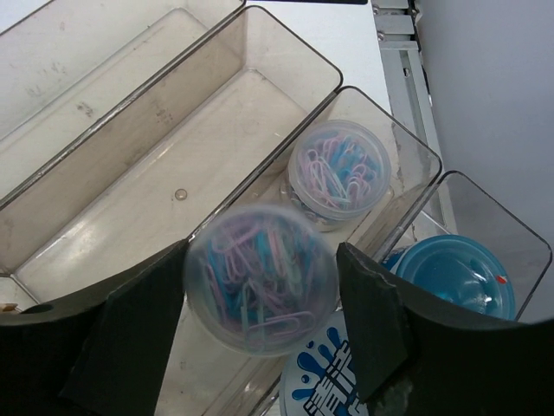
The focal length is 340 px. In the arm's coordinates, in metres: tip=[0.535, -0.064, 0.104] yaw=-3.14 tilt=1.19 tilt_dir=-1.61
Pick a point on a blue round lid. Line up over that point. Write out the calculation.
Blue round lid: pixel (450, 277)
Going straight down, the gripper lands at: (262, 250)
Error right in the image ~ 0.098 m
Error up in the image ~ -0.007 m
Image right, in the arm's axes = (cos(yaw), sin(yaw)) = (cos(-3.14), sin(-3.14)) = (-1.000, -0.002)
Image up, in the arm's axes = (-sin(yaw), cos(yaw)) = (0.002, -1.000)
Move = error right * image right + error up * image up = 0.098 * (-1.000, -0.002) + (-0.007) * (0.002, -1.000) = (-0.098, 0.007) m
Target = tip + move = (0.535, -0.064) + (-0.098, 0.007) = (0.437, -0.057) m
Length of the move = sqrt((-0.098)**2 + 0.007**2) = 0.098 m
Lined up already (within 0.02 m)? 0.098 >= 0.02, so no
